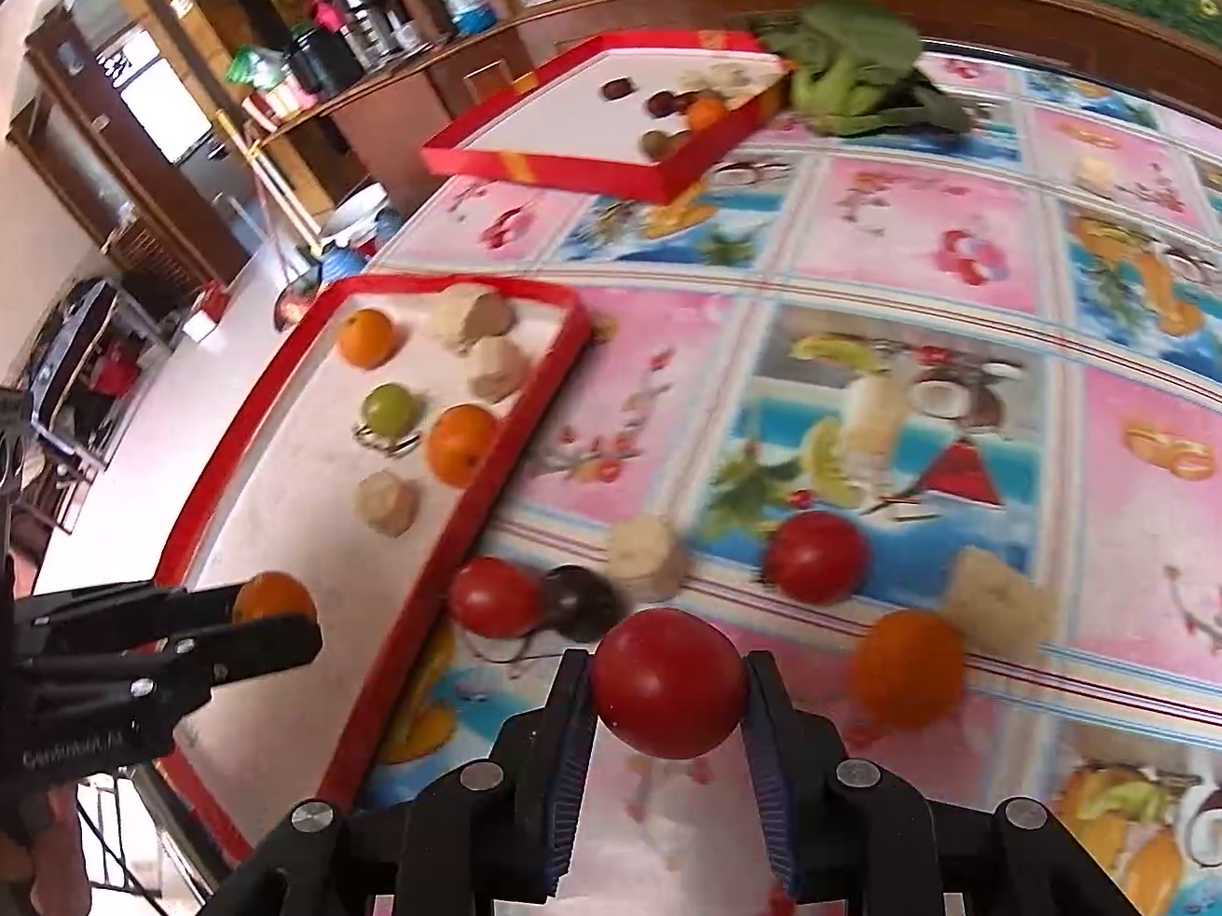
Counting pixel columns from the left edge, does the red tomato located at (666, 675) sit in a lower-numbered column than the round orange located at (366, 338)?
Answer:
No
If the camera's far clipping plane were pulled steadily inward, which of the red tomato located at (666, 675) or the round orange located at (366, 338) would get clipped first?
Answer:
The round orange
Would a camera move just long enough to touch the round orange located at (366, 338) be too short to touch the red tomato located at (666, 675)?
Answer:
No
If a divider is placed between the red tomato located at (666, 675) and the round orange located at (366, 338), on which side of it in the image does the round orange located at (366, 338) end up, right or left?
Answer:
Left
